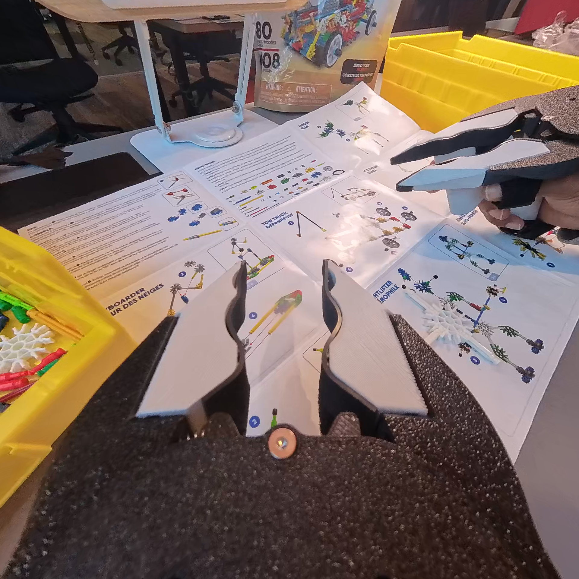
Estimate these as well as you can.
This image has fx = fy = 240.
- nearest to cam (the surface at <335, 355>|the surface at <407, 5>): The surface at <335, 355>.
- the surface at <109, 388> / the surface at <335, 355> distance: 66 mm.
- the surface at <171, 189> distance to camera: 301 mm.
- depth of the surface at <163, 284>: 220 mm.
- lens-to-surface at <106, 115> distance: 2064 mm.
